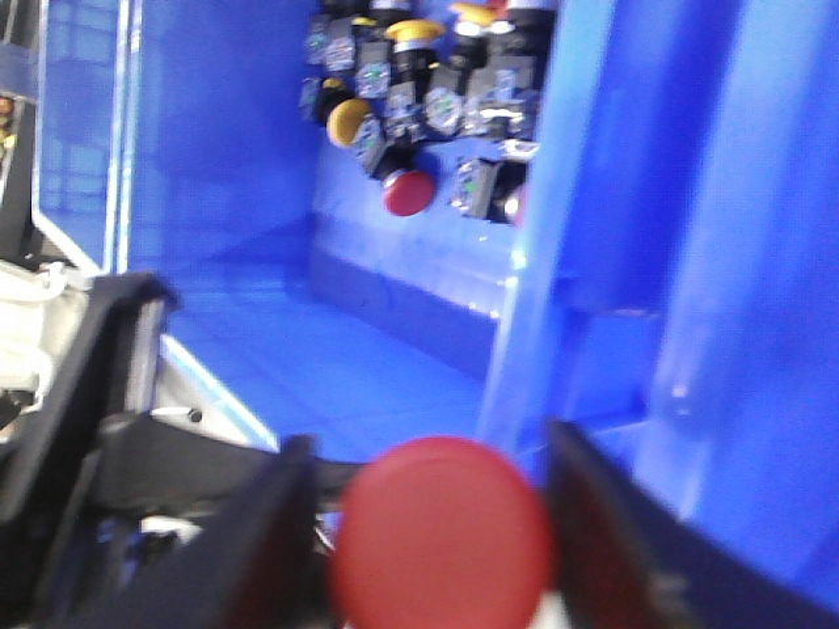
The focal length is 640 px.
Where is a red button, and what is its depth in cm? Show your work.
Position in the image: (443, 549)
Opposite edges: (338, 533), (548, 533)
Apparent size = 548 - 338 = 210 px
True size: about 3.3 cm
Distance = focal length * true size / apparent size = 640 * 3.3 / 210 = 10.1 cm
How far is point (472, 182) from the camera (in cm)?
39.6
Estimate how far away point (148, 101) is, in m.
0.498
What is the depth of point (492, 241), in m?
0.417
